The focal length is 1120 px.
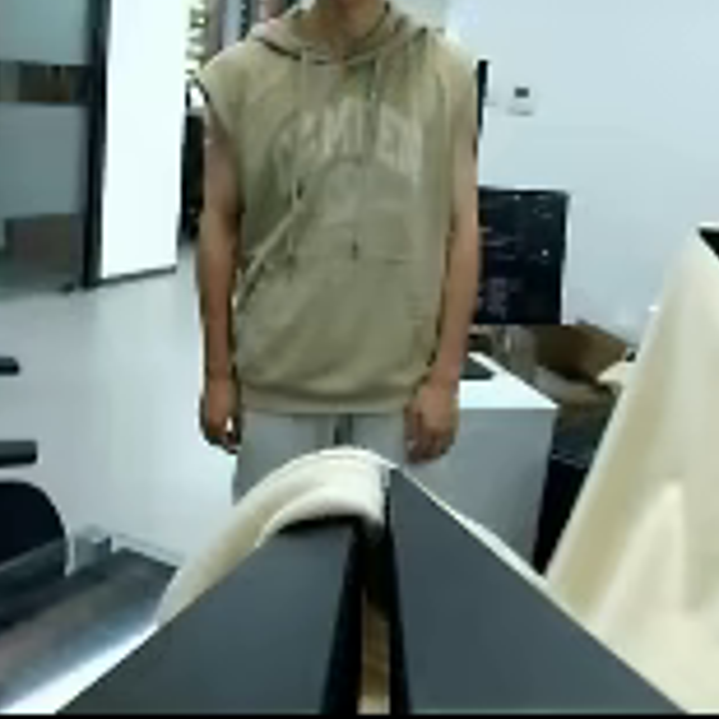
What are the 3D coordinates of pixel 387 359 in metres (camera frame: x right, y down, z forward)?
(0.036, 0.000, 1.433)

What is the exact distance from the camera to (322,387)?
143.2 centimetres

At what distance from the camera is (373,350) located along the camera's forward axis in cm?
142.4

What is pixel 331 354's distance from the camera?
1420 mm

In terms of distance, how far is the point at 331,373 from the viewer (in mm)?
1426

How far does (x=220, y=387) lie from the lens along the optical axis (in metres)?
1.464

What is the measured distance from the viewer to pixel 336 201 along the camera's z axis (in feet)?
4.489

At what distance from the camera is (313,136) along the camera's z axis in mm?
1341

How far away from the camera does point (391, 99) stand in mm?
1348

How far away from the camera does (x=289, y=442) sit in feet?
4.808

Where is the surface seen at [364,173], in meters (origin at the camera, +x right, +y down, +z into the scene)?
(0.006, -0.227, 1.360)

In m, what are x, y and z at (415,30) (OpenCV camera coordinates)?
(0.068, -0.400, 1.347)
